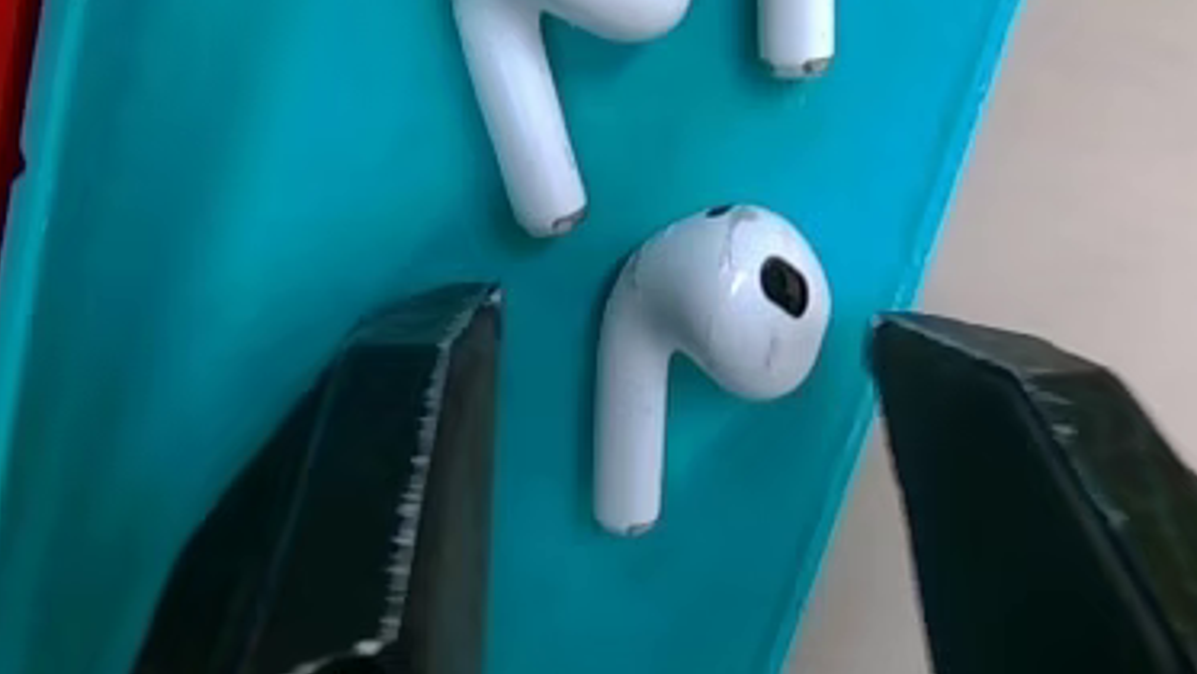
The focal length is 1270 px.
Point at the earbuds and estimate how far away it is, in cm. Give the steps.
Position in the image: (714, 312)
Edges: (595, 433), (803, 238)
Size in pixels = √((803 − 595)² + (433 − 238)²) = 285 px
True size ≈ 2.4 cm
Distance = focal length × true size ÷ size in pixels = 1270 × 2.4 ÷ 285 = 10.7 cm
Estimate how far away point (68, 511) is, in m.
0.093
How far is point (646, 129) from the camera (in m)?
0.103
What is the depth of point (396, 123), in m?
0.098
